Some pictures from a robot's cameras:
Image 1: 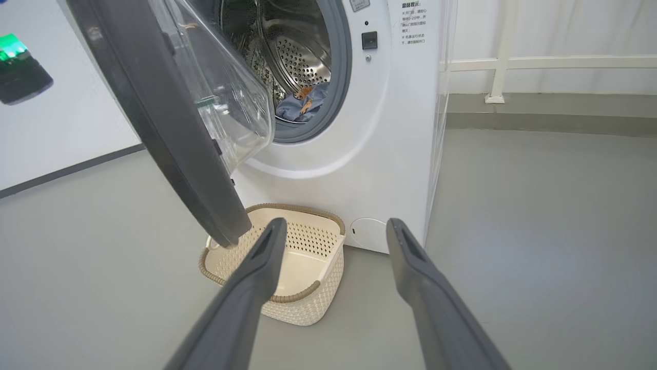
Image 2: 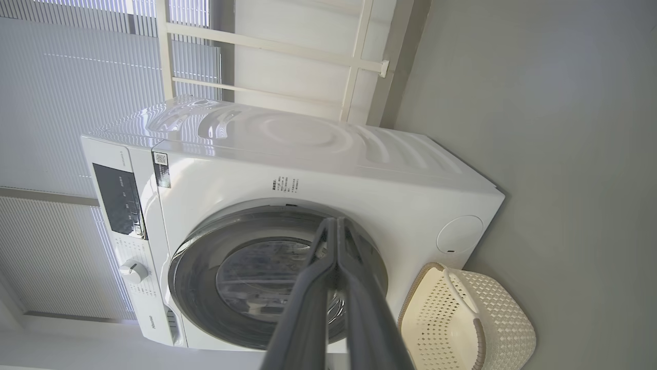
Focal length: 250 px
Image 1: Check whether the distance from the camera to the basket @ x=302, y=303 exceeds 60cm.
no

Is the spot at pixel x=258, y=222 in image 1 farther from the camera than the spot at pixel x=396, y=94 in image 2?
no

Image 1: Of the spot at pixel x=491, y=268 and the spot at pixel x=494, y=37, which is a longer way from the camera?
the spot at pixel x=494, y=37

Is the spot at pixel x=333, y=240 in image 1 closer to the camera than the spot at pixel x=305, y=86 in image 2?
yes

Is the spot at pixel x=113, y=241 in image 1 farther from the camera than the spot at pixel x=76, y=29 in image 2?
no

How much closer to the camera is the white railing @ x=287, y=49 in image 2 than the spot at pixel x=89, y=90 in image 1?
16.9cm

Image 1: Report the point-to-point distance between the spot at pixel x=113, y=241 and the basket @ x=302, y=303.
79.3cm

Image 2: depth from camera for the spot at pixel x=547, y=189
43.4cm

